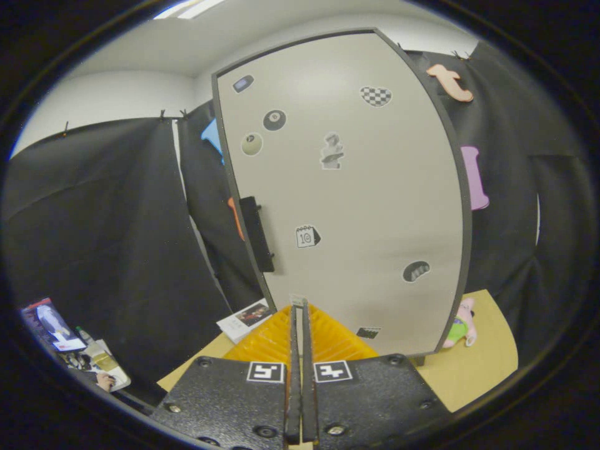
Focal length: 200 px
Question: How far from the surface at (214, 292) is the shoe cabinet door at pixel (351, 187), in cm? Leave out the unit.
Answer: 132.3

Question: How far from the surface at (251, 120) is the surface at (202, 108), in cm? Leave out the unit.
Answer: 110.5

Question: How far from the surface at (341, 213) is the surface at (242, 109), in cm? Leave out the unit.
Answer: 26.2

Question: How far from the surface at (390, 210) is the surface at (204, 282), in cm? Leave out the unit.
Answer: 131.3

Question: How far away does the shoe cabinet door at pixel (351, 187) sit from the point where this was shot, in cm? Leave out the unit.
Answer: 25.9

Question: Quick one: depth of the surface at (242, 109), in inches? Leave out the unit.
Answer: 11.4

